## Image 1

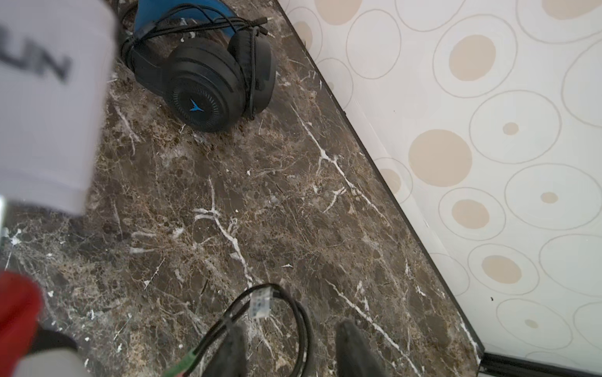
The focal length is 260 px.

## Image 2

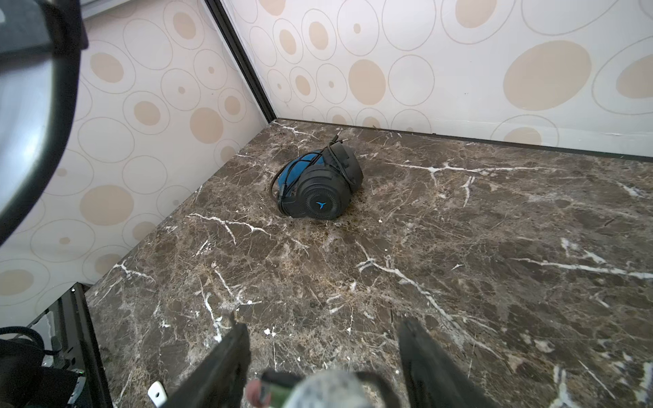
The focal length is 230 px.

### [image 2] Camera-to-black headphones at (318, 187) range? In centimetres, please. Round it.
The depth of the black headphones at (318, 187) is 39 cm.

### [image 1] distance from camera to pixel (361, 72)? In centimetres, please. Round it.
The camera is separated from pixel (361, 72) by 50 cm.

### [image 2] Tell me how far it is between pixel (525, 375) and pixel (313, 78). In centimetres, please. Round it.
Pixel (525, 375) and pixel (313, 78) sit about 70 cm from each other.

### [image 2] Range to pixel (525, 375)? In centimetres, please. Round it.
The picture puts pixel (525, 375) at a depth of 24 cm.

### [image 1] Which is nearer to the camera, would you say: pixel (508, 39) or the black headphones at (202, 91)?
Of pixel (508, 39) and the black headphones at (202, 91), the camera is closer to the black headphones at (202, 91).

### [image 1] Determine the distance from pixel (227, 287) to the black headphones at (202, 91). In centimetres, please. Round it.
The segment joining pixel (227, 287) and the black headphones at (202, 91) has a length of 22 cm.

